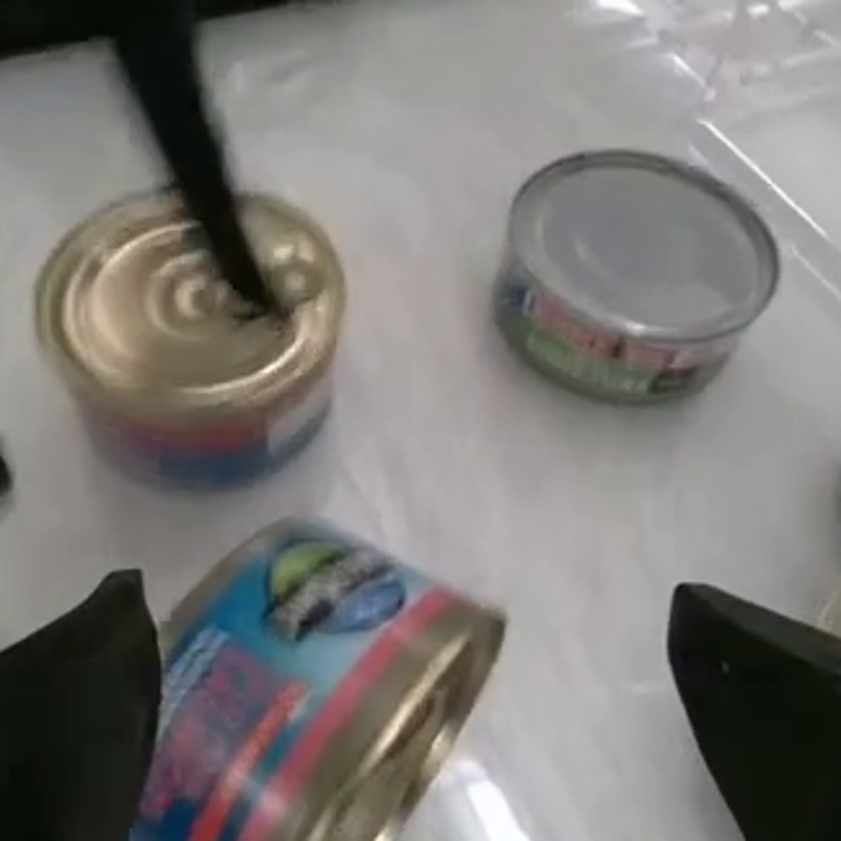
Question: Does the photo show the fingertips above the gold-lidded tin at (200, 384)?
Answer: no

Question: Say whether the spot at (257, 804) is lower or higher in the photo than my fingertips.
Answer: lower

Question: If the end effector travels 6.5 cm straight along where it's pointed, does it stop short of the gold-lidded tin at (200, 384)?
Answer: yes

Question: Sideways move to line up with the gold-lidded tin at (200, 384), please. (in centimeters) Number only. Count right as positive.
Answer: -4.8

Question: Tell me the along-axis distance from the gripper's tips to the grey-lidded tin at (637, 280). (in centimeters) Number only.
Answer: 16.1

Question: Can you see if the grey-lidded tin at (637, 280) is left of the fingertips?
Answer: no

